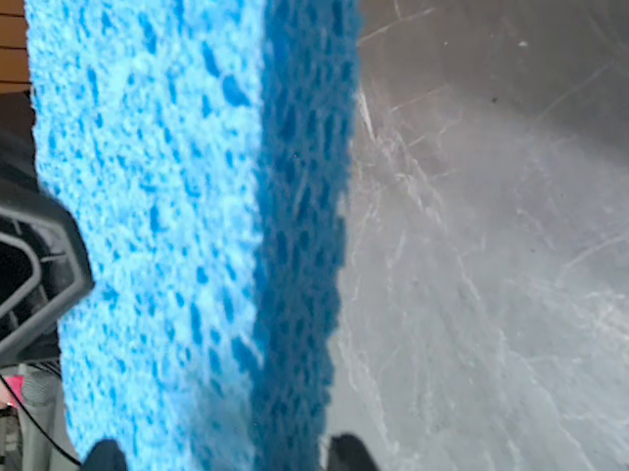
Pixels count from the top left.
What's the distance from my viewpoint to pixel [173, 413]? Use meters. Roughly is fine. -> about 0.12 meters
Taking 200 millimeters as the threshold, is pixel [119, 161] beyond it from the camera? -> no
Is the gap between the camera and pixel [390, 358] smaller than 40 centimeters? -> yes
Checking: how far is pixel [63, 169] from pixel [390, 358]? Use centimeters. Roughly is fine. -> about 21 centimeters
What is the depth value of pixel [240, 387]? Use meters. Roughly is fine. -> about 0.11 meters
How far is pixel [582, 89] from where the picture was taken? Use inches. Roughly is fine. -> about 9 inches
